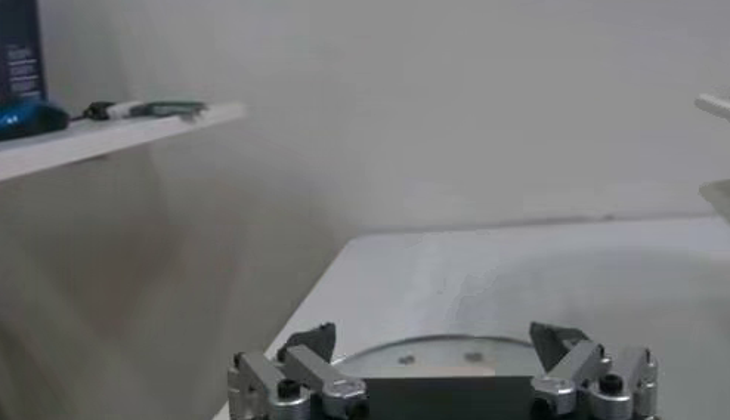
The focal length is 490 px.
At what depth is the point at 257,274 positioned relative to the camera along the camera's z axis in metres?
0.800

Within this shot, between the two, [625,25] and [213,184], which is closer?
[625,25]

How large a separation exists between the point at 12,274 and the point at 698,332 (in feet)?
3.524

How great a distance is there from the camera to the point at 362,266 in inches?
24.04

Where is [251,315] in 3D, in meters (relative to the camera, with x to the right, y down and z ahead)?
(-0.186, 0.176, 0.827)

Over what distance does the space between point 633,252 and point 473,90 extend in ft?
0.911

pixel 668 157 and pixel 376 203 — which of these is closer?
pixel 668 157

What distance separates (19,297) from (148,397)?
29.9 centimetres

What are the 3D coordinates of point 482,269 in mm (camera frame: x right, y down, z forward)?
(135, 68, 546)

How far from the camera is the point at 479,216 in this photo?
675 mm

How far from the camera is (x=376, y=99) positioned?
2.190 ft

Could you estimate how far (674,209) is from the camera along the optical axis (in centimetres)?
60.0

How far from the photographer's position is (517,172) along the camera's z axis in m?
0.643

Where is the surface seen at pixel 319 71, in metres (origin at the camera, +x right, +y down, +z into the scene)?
(-0.060, -0.188, 0.678)

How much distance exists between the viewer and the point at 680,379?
0.320m

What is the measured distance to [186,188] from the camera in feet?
2.581

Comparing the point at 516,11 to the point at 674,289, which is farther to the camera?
the point at 516,11

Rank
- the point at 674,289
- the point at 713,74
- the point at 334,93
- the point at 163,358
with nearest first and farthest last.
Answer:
the point at 674,289, the point at 713,74, the point at 334,93, the point at 163,358

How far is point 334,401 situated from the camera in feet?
0.510

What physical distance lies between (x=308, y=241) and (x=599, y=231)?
417 millimetres

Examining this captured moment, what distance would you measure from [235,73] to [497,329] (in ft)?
1.679

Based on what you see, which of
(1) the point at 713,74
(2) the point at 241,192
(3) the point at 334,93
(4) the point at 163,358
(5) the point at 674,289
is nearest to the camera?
(5) the point at 674,289

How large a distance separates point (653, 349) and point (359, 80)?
18.80 inches
